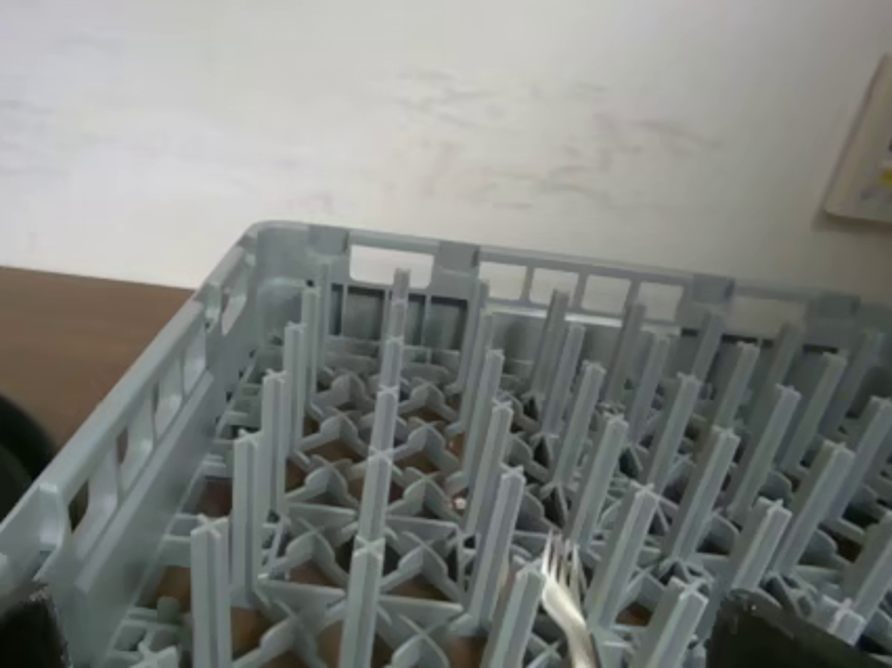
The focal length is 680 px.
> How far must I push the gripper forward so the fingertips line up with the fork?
16.4 centimeters
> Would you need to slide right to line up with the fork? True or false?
true
